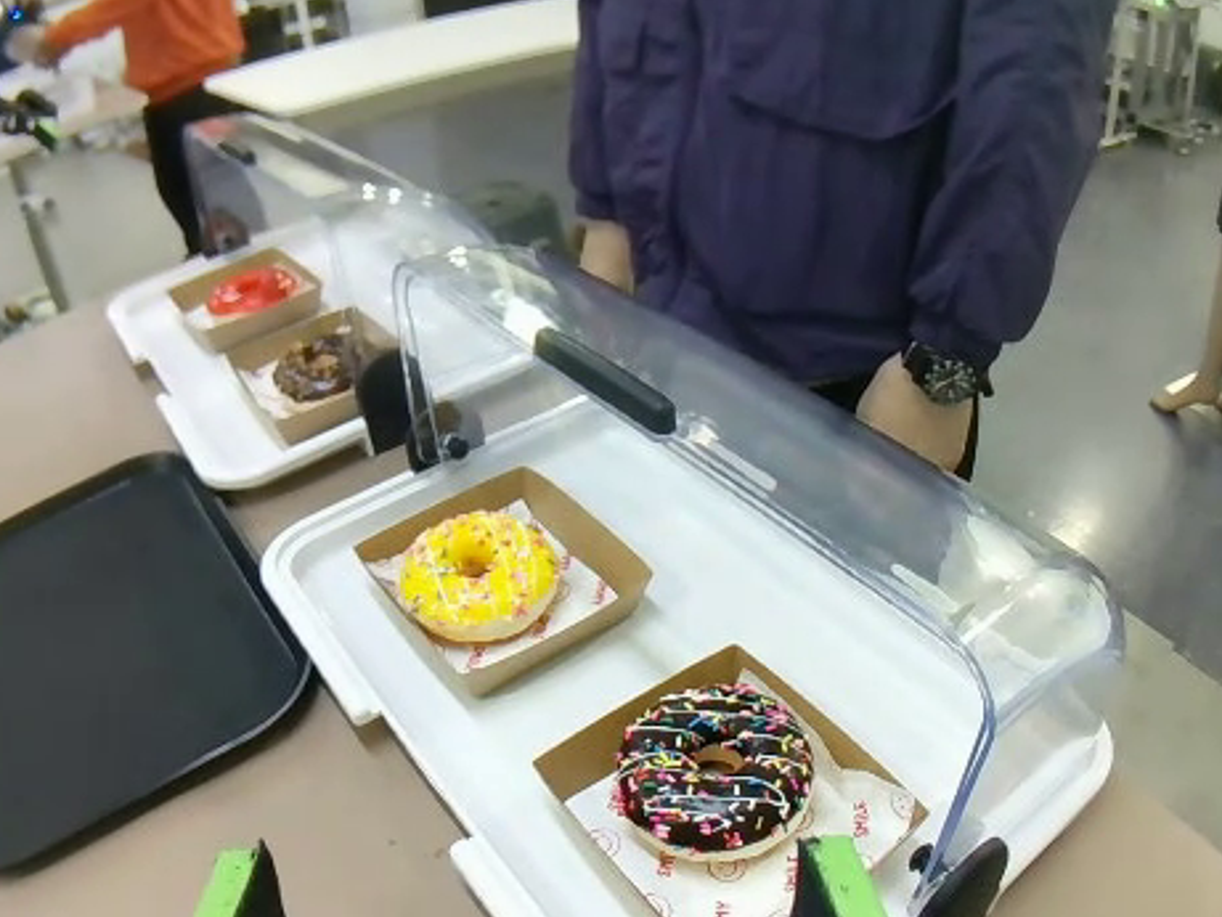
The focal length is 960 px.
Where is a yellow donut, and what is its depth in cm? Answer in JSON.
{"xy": [481, 573], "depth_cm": 55.9}
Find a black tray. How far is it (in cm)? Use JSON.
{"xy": [104, 647], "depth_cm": 57.7}
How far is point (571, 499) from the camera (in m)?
0.595
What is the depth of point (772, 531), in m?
0.609
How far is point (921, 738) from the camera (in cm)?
47.2
